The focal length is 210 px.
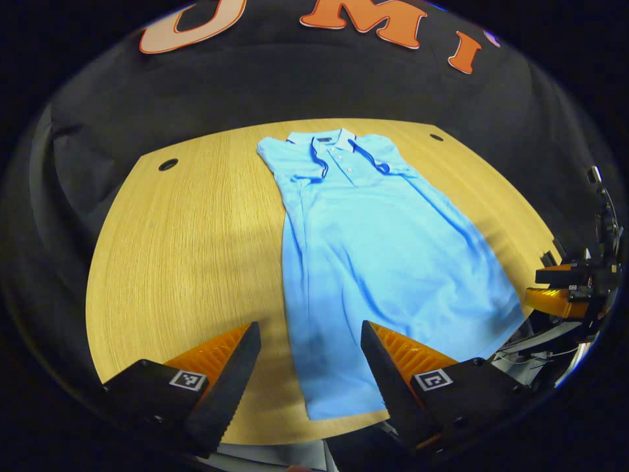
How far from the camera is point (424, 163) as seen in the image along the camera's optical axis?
0.43m

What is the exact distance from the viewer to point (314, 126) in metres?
0.54

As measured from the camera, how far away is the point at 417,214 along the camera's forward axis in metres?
0.31

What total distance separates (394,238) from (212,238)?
0.857ft

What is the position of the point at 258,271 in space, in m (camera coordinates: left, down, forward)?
(0.070, 0.050, 0.254)

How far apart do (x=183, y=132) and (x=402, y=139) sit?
65.2 centimetres

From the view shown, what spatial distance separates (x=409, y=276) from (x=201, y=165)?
18.85 inches

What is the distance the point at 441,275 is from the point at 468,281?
0.158 ft

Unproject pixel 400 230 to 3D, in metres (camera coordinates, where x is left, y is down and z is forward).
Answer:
(-0.126, -0.010, 0.289)

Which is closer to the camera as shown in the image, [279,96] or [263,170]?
[263,170]

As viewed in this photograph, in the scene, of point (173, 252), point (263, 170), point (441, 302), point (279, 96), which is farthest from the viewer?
point (279, 96)

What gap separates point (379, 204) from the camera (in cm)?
32.4

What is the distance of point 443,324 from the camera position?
199mm

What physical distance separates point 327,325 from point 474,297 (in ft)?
0.69

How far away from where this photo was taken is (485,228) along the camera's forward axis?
30.6cm

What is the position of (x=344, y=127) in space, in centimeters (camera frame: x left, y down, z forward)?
(-9.1, -36.7, 54.4)

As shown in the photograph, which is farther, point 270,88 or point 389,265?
point 270,88

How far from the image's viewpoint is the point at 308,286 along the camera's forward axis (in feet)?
0.77

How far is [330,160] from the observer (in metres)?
0.41

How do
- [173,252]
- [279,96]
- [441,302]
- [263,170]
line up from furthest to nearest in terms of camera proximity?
[279,96] → [263,170] → [173,252] → [441,302]

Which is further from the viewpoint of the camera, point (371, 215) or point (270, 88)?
point (270, 88)

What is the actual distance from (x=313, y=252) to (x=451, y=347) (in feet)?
0.74

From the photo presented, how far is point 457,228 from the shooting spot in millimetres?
292
